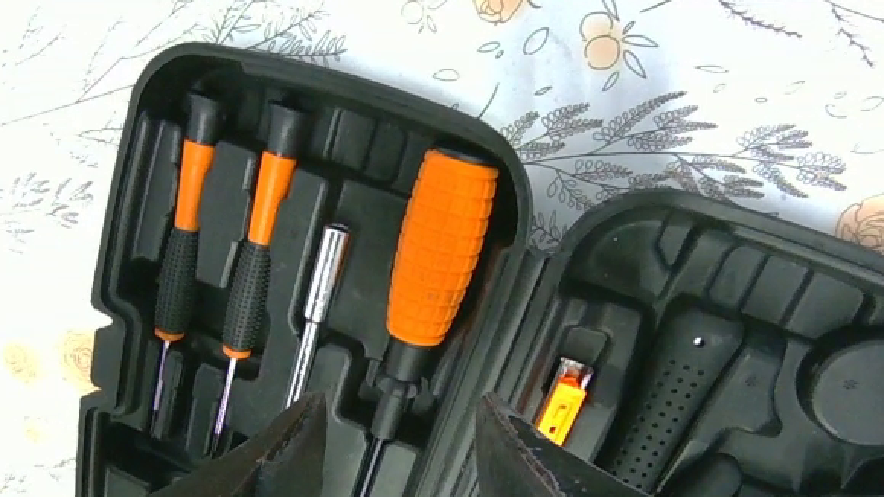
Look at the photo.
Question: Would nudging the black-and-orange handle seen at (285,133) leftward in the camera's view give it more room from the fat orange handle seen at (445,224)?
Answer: yes

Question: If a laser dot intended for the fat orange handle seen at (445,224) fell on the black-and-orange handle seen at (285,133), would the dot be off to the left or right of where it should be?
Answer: left

